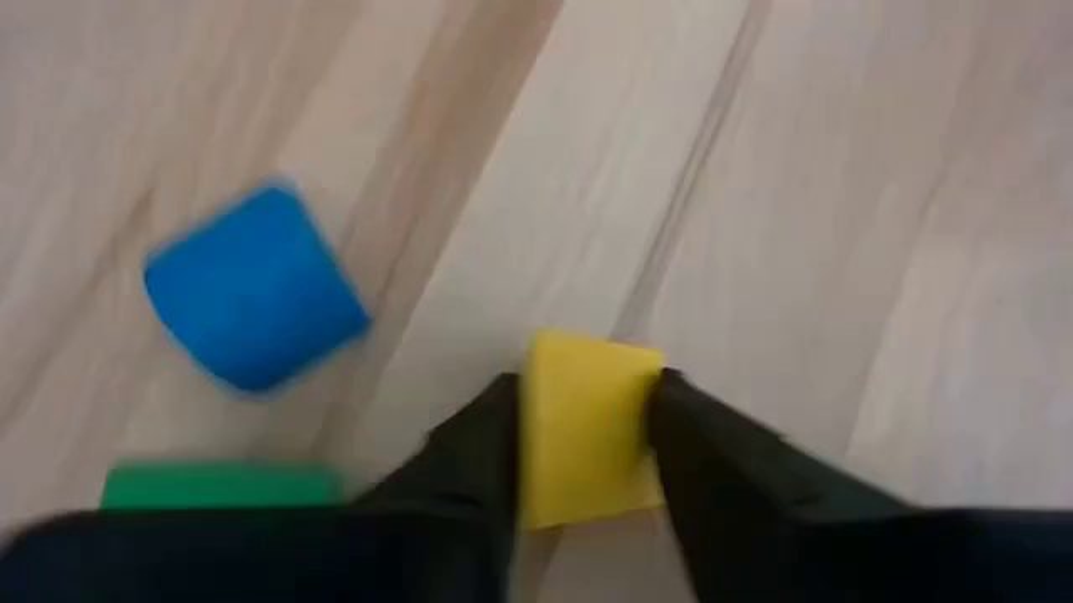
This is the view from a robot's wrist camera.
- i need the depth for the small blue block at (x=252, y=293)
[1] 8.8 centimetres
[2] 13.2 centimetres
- 1
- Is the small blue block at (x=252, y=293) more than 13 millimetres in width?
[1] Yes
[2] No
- 1
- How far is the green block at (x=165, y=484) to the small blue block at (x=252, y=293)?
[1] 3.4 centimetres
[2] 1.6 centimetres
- 1
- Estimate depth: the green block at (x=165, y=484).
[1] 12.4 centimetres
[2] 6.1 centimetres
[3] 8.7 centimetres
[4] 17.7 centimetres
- 3
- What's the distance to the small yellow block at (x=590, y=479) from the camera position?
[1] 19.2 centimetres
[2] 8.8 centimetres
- 2
